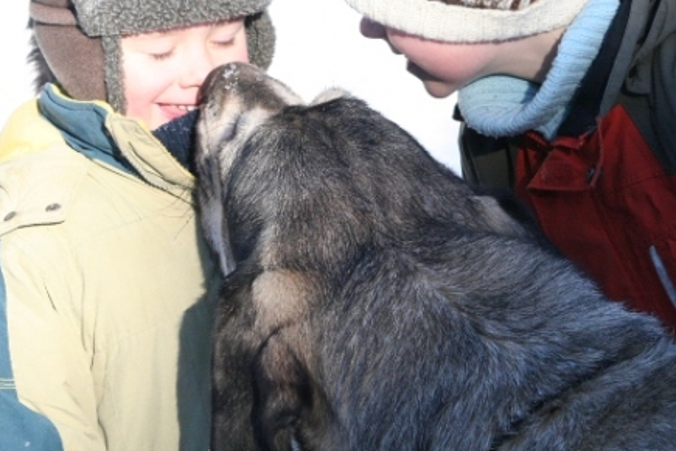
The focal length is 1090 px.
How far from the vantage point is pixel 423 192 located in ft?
9.45

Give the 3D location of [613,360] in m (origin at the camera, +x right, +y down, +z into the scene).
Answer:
(0.62, 0.30, 2.46)

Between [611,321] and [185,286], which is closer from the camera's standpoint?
[611,321]

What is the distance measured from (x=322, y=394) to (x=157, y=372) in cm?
67

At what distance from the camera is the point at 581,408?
7.72ft

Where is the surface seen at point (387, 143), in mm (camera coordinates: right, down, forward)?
(134, -220, 2949)

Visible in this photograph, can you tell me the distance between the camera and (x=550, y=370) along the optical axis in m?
2.43

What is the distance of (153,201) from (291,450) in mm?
936

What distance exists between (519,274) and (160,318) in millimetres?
1074

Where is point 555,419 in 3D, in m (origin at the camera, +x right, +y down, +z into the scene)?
(0.47, 0.42, 2.35)

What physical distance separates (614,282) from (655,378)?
1126 mm

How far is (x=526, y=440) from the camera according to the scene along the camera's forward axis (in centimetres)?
234

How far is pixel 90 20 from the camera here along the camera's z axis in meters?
3.15

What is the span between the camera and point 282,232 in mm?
2776

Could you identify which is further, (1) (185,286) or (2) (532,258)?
(1) (185,286)

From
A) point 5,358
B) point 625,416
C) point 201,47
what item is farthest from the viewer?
point 201,47

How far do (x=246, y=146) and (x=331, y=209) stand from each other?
0.36m

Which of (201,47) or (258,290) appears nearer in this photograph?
(258,290)

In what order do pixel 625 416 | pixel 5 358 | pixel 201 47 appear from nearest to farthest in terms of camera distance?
pixel 625 416, pixel 5 358, pixel 201 47

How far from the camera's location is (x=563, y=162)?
3.44 m

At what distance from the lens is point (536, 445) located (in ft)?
7.63

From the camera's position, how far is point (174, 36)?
10.8 feet

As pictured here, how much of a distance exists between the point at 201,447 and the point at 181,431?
72mm
